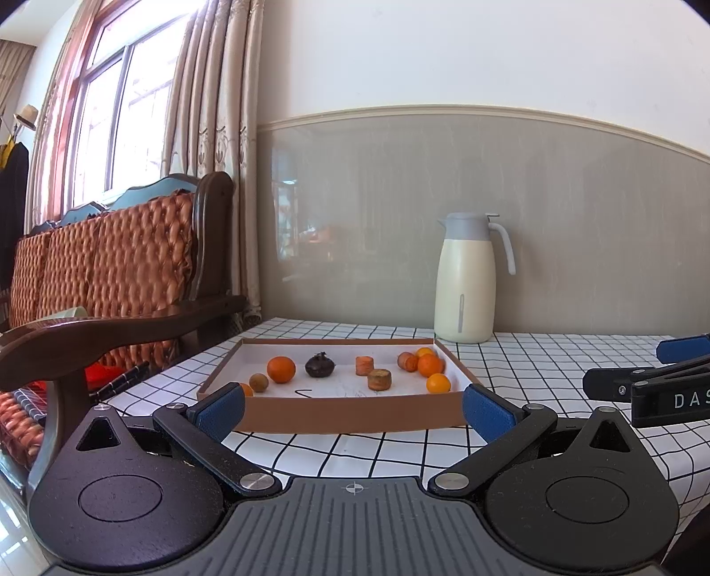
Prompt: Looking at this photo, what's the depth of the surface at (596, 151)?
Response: 24.7 inches

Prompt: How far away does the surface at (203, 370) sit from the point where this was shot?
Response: 20.1 inches

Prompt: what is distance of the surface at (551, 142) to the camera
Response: 26.1 inches

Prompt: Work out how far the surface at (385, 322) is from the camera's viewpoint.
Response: 33.7 inches

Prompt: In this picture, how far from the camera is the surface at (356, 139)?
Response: 31.3 inches

